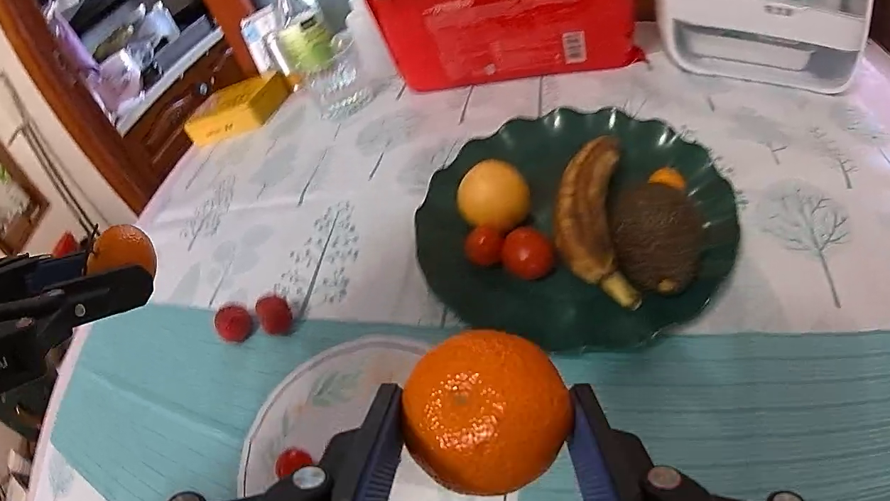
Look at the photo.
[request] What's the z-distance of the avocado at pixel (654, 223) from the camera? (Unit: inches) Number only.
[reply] 9.6
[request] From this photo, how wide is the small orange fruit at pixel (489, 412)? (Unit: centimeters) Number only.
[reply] 4.3
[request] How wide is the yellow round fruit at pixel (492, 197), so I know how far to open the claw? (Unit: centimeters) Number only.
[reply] 5.3
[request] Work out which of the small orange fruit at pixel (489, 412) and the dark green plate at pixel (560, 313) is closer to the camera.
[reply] small orange fruit
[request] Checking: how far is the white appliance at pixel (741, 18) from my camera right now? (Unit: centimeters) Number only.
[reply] 32.4
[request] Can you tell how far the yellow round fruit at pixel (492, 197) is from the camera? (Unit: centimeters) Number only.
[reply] 30.2
